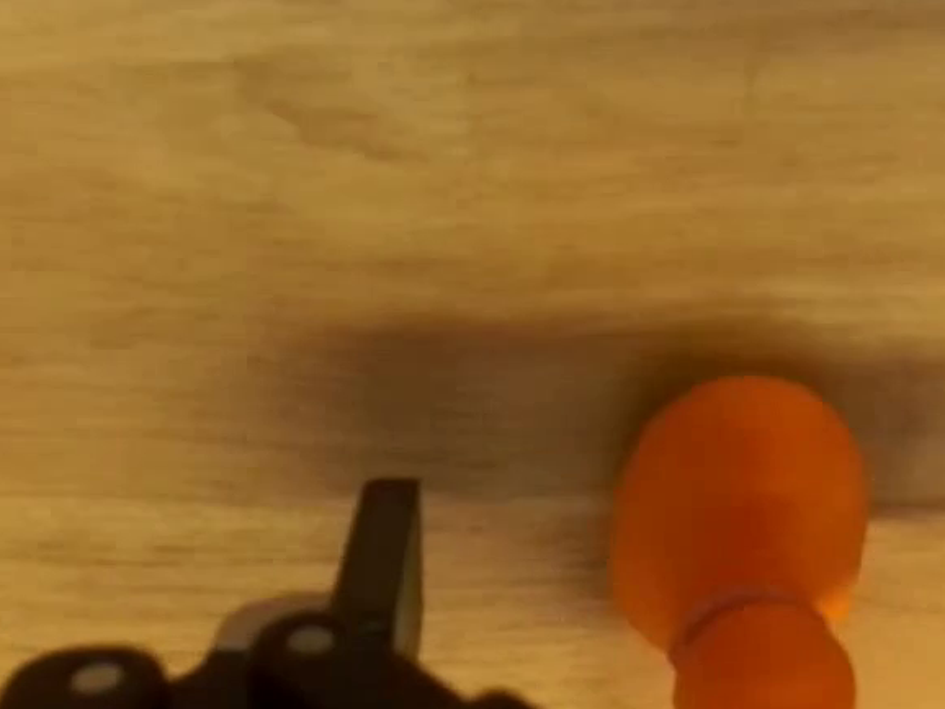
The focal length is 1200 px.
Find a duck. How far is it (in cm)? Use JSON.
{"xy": [744, 502], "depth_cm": 15.4}
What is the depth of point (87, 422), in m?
0.179
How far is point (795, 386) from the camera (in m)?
0.168
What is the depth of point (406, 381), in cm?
17.5
